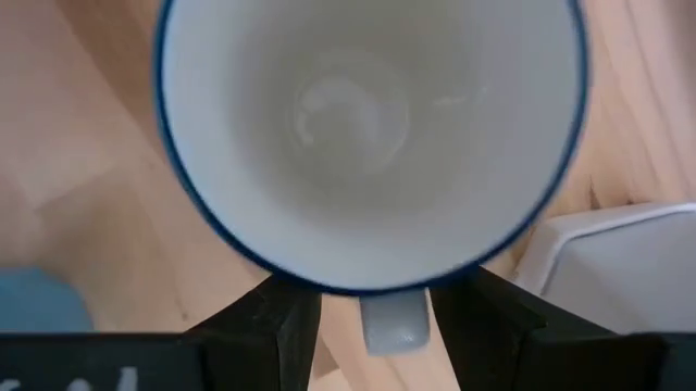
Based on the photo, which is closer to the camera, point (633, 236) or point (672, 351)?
point (672, 351)

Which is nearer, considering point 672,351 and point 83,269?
point 672,351

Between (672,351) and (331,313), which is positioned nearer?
(672,351)

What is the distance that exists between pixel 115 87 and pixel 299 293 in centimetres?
15.5

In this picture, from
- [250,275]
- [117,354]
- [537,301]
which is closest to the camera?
[117,354]

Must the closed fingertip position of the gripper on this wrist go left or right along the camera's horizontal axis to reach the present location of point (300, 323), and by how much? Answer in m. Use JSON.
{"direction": "left", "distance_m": 0.020}

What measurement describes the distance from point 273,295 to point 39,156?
17.3 cm

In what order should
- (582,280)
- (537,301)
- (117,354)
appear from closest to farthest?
(117,354)
(537,301)
(582,280)

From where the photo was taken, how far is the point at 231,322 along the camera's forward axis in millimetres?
60

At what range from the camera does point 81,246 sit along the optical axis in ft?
0.589

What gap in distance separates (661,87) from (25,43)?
1.014 feet

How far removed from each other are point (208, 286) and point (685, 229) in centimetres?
23.1

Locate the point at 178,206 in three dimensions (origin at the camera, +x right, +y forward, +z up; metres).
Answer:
(-0.084, 0.179, -0.005)

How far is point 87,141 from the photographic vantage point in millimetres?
171

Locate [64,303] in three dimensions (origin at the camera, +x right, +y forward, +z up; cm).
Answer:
(-14.1, 17.6, -5.4)

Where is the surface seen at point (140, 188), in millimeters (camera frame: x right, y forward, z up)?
(-103, 176, 4)

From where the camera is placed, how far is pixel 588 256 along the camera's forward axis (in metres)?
0.159

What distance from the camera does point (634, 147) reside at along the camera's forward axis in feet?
0.597

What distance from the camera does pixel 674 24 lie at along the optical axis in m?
0.172

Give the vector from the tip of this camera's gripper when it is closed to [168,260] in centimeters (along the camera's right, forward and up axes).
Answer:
(-10.3, 7.4, -1.5)

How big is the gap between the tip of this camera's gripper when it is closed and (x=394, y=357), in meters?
0.120

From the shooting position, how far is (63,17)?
161 mm

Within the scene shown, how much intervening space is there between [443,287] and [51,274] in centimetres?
19.9

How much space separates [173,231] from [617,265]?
0.680 feet

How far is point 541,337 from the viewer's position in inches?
2.21

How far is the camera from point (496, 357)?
6.9 cm

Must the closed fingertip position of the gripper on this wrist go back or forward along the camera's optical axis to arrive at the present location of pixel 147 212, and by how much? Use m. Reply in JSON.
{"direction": "forward", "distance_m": 0.069}
